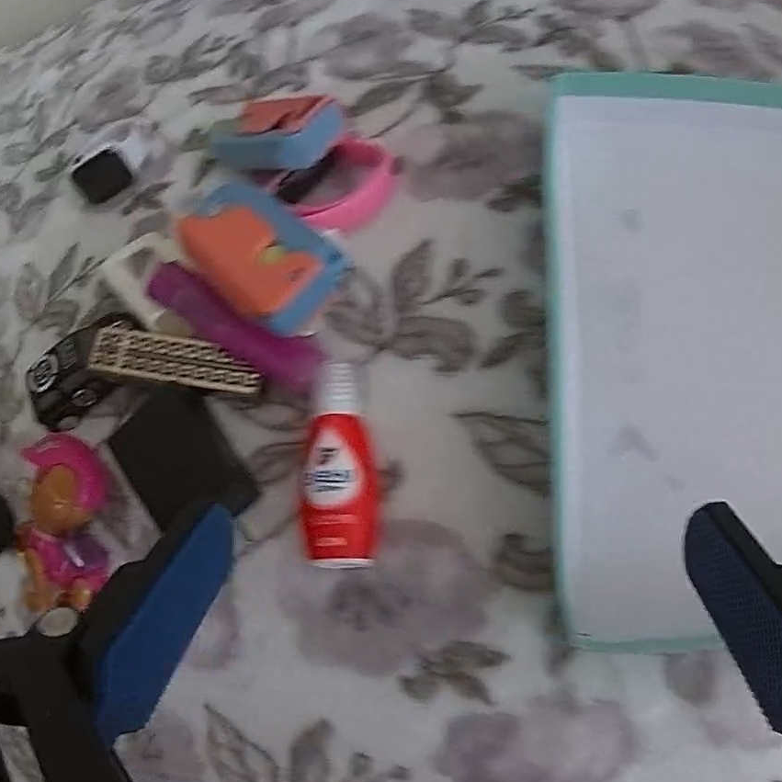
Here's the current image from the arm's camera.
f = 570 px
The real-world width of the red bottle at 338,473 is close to 2.6 centimetres.
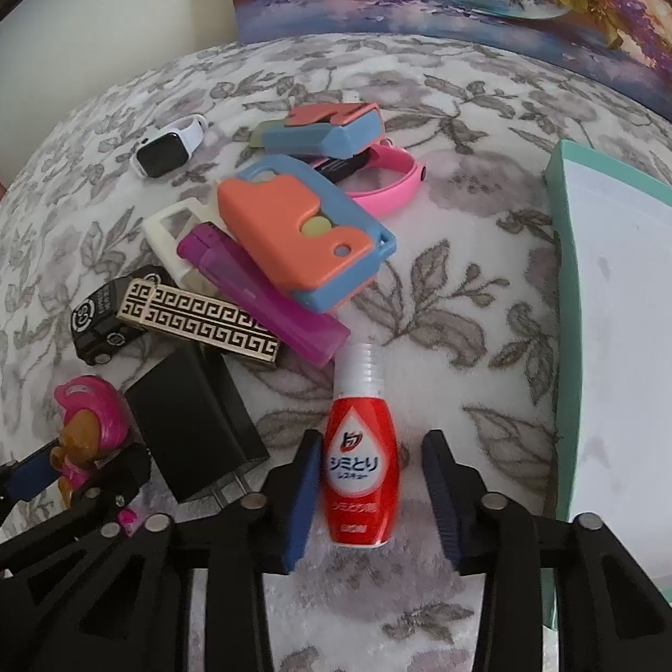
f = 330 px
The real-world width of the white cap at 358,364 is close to 1.8 centimetres.
